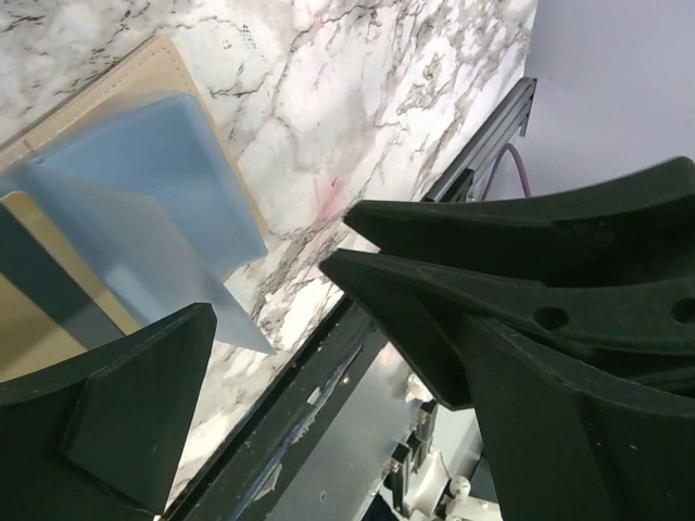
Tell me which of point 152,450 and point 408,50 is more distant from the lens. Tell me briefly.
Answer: It would be point 408,50.
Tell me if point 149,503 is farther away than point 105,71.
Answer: No
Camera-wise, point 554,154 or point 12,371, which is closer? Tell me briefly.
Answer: Looks like point 12,371.
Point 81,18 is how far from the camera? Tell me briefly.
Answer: 4.8 in from the camera.
